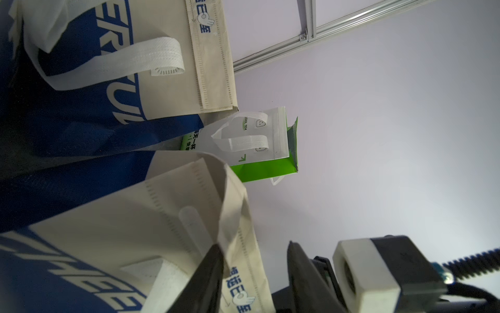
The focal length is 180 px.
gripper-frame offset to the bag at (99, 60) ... Left 13.5 cm, up 8.7 cm, forward 11.1 cm.
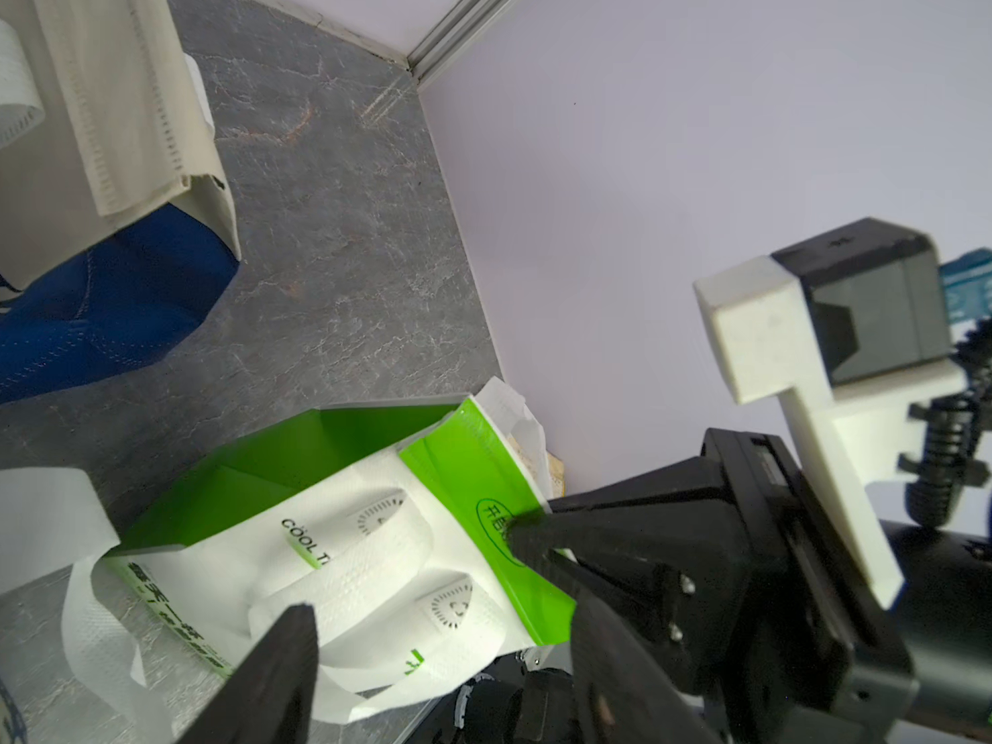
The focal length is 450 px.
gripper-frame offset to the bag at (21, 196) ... Left 12.9 cm, up 7.1 cm, forward 8.7 cm.
